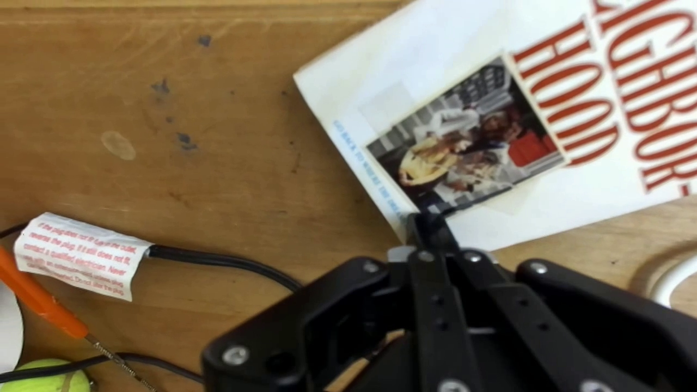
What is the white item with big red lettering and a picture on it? It looks like a book with a picture on its cover.
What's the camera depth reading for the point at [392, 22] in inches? 5 inches
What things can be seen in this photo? A book, black cables, a warning tag, an orange-handled tool, a yellow-green ball, some partly visible white objects, a wooden surface and a black gripper.
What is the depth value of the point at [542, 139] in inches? 6 inches
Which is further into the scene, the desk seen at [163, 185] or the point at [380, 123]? the desk seen at [163, 185]
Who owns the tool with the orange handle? Can't tell from the photo.
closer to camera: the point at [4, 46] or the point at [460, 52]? the point at [460, 52]
